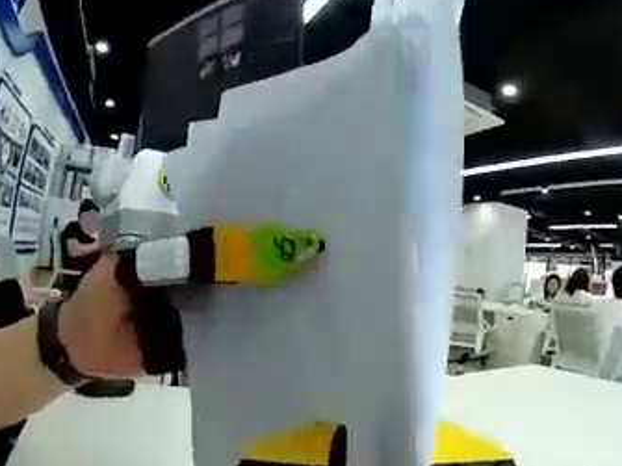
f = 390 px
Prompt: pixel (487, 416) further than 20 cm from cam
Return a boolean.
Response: true

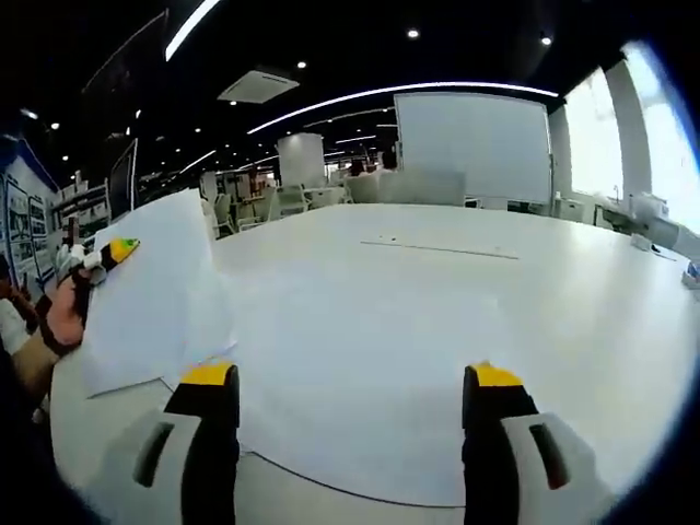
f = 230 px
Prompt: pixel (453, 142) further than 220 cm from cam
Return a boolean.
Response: false

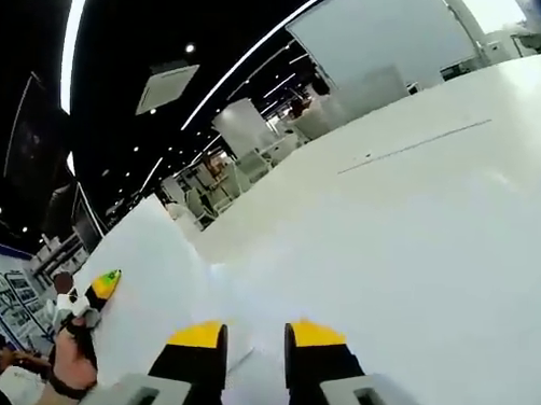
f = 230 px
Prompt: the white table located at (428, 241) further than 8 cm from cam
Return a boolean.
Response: true

